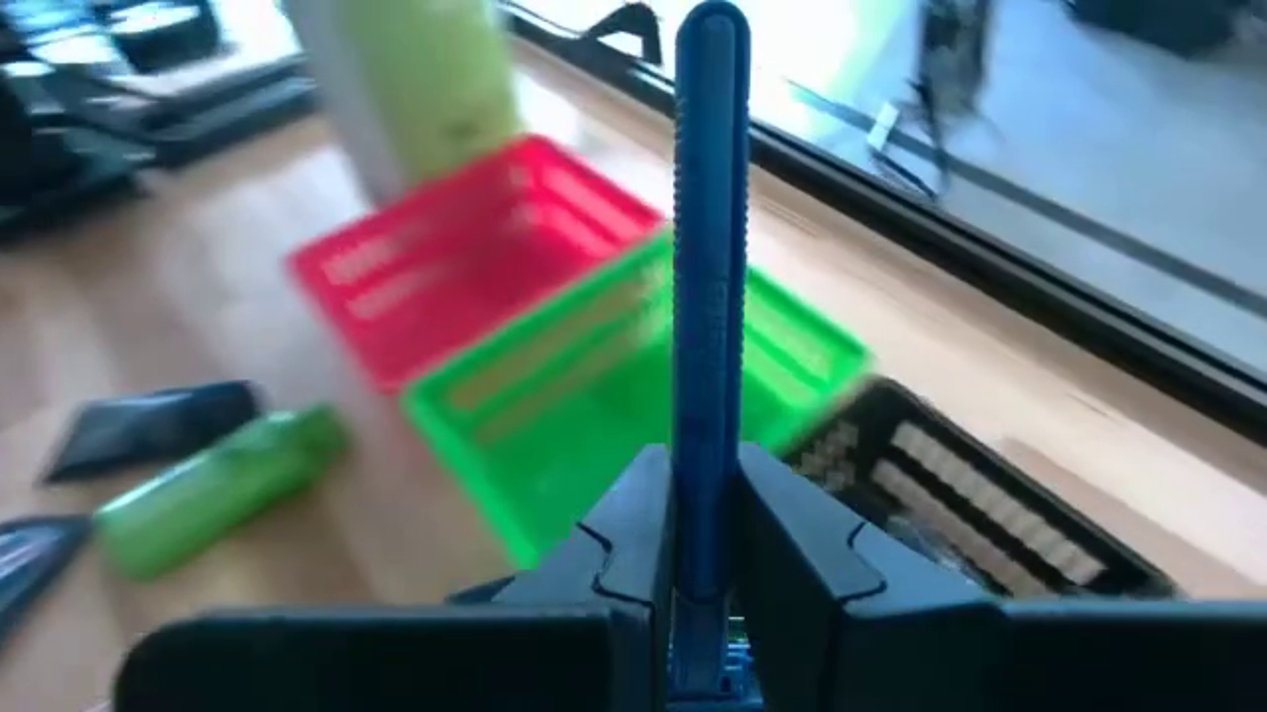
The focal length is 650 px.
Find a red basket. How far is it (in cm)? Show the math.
Location: (420, 277)
Opposite edges: (337, 327), (591, 170)
Span in the image = sqrt((591 - 337)**2 + (327 - 170)**2) = 299 px
True span ~ 14.7 cm
Distance from the camera = focal length * true span / span in the image = 650 * 14.7 / 299 = 32.0 cm
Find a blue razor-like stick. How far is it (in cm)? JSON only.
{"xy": [709, 204], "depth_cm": 8.3}
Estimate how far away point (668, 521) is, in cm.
7.7
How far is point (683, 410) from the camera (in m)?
0.090
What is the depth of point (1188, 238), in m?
1.522
